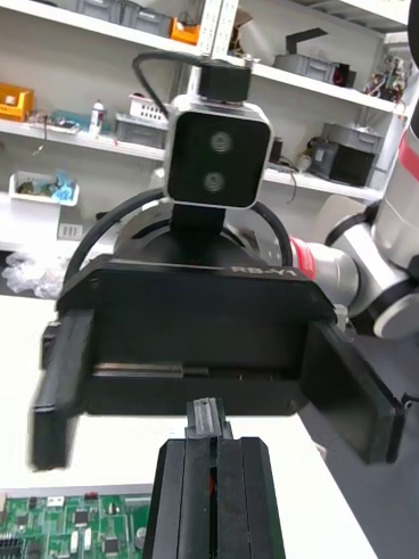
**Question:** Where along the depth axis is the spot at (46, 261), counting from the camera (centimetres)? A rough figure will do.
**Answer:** The spot at (46, 261) sits about 239 cm away.

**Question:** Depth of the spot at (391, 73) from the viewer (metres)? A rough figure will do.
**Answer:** It's roughly 2.80 m from the lens.

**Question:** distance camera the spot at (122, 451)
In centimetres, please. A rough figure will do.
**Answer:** I'd estimate 62 cm.

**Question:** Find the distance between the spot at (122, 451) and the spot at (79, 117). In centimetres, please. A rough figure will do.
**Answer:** I'd say 231 cm.

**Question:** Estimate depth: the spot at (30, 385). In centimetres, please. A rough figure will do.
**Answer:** Close to 71 cm.

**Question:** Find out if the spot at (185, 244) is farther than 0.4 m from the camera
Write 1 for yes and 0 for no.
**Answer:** 0

